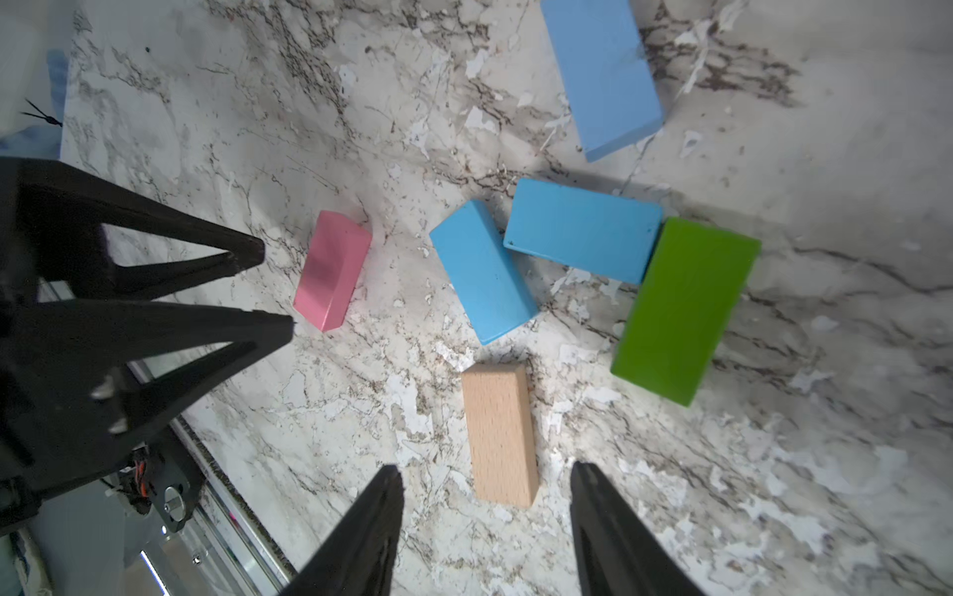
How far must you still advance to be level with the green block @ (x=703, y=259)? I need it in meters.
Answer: 0.049 meters
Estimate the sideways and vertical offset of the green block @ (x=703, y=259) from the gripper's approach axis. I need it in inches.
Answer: right: 3.1 inches / up: 1.8 inches
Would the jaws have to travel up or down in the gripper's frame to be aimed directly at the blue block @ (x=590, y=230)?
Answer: up
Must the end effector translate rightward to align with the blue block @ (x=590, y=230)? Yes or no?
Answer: yes
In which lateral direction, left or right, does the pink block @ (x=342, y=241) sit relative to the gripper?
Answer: left
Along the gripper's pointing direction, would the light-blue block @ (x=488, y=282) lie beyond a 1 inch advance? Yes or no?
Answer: yes
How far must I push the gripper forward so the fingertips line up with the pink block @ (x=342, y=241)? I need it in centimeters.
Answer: 11.2 centimeters
